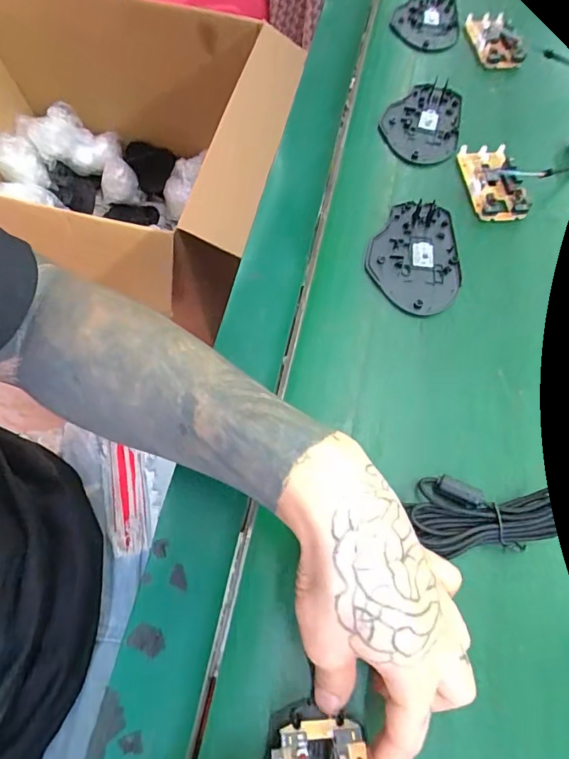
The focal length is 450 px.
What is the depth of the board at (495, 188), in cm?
40.3
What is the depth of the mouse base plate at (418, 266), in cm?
37.1
